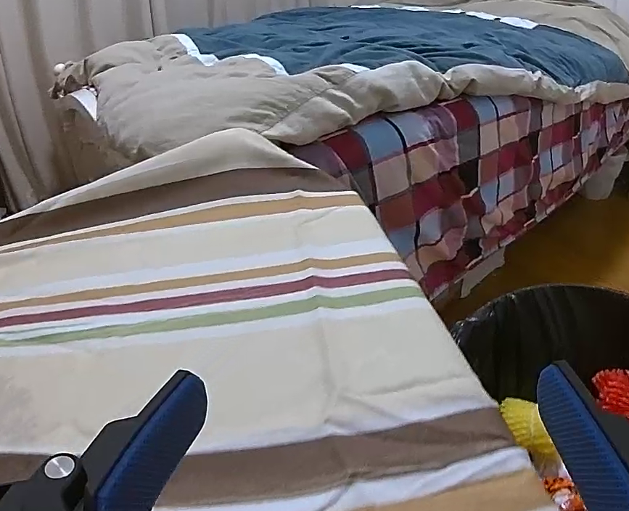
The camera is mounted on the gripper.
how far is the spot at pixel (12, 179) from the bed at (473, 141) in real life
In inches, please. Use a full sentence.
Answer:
A straight line from the bed at (473, 141) to the spot at pixel (12, 179) would be 72.3in long.
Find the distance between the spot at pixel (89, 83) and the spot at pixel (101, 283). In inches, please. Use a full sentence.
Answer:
Measured in 3D, the distance from the spot at pixel (89, 83) to the spot at pixel (101, 283) is 36.6in.
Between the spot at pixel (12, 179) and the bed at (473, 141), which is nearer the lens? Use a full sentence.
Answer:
In the depth comparison of the bed at (473, 141) and the spot at pixel (12, 179), the closer one is the bed at (473, 141).
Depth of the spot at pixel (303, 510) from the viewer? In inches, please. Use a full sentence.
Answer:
The camera sees the spot at pixel (303, 510) at a depth of 6.8in.
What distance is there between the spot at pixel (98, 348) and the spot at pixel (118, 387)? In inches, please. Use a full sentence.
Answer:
A straight line from the spot at pixel (98, 348) to the spot at pixel (118, 387) would be 1.6in long.
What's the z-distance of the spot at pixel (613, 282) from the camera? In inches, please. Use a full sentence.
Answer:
The spot at pixel (613, 282) lies at roughly 45.8in from the camera.
